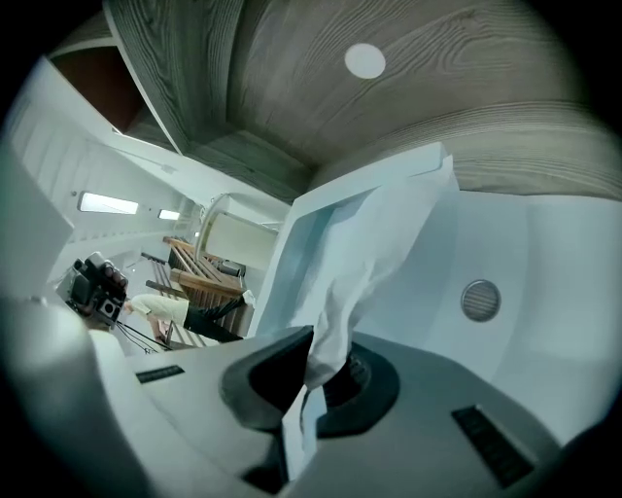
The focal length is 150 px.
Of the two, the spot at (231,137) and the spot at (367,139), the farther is the spot at (231,137).
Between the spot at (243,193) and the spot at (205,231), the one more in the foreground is the spot at (205,231).
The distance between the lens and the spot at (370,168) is 10.9 cm.
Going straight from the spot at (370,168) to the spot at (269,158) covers 34.0 cm.
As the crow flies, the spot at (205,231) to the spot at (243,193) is 41.4 cm.
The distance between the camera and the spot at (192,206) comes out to 341.4 cm.
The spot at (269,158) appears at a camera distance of 34.8 cm.
